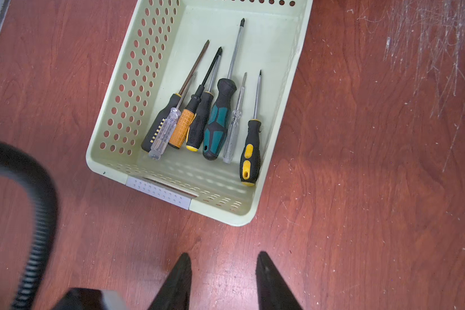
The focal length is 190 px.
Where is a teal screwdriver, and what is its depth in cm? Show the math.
Pixel: (216, 126)
Opposite edges: (208, 160), (244, 18)
Span in the image = √((244 − 208)² + (160 − 18)²) = 146 px
True span ≈ 20.7 cm
Distance = focal length × true span ÷ span in the image = 190 × 20.7 ÷ 146 = 26.9 cm
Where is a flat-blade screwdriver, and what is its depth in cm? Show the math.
Pixel: (175, 98)
Opposite edges: (143, 149), (209, 42)
Span in the image = √((209 − 143)² + (149 − 42)²) = 126 px
True span ≈ 18.7 cm
Distance = focal length × true span ÷ span in the image = 190 × 18.7 ÷ 126 = 28.2 cm
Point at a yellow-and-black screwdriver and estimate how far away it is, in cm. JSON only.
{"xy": [250, 158], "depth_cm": 24.4}
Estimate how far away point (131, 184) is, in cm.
21.0
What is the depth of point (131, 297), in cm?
27.5
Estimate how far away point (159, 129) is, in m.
0.276
